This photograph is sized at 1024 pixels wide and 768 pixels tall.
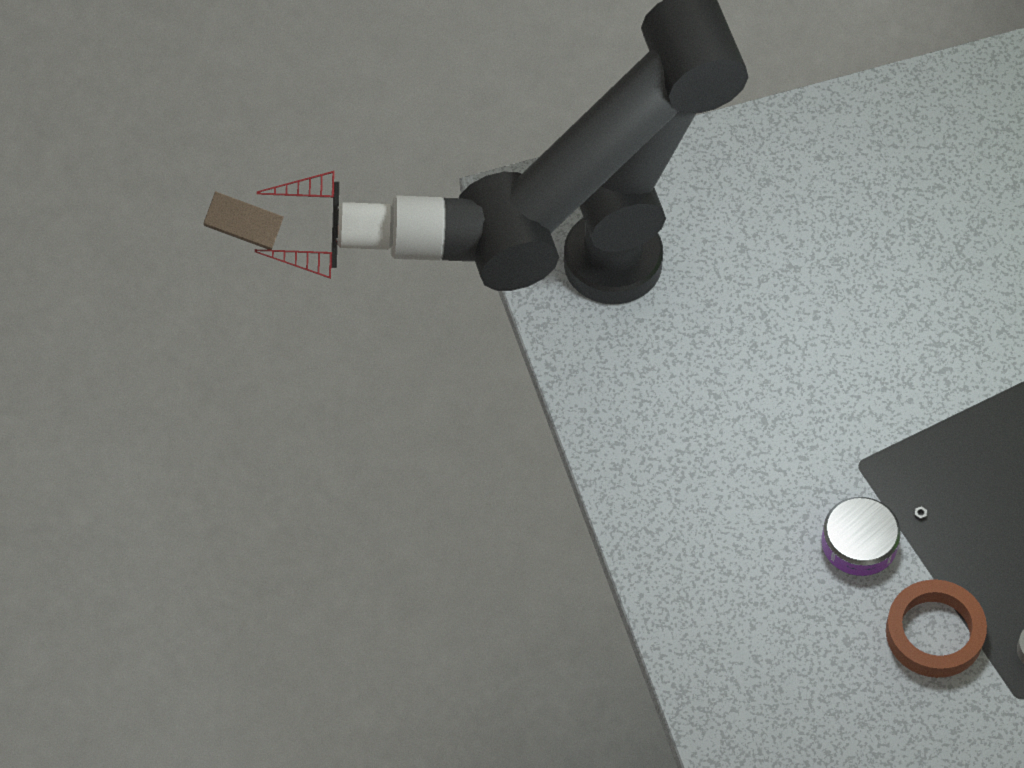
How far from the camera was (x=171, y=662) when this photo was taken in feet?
12.61

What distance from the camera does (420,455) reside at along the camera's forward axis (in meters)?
4.01

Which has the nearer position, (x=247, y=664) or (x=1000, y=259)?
(x=1000, y=259)

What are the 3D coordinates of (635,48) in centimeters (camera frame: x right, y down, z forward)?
(20.2, -54.8, 440.1)

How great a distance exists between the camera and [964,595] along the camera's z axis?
2934 mm

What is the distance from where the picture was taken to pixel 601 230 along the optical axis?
302.9 cm

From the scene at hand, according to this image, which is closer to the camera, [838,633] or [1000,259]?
[838,633]

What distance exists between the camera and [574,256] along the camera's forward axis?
10.348ft

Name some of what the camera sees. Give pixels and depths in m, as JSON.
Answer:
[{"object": "can", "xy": [860, 536], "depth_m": 2.961}]

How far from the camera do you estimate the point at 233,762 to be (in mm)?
3765

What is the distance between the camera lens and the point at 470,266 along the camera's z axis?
13.734ft

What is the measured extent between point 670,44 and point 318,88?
160.1cm

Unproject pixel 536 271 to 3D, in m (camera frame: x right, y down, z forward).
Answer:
(0.027, -0.122, 2.926)

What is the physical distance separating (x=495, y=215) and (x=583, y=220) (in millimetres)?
305

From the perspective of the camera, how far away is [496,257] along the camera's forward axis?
9.448 feet

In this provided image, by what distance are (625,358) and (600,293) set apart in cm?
8.3

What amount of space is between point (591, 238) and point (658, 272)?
0.490ft

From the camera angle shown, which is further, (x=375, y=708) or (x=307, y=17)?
(x=307, y=17)
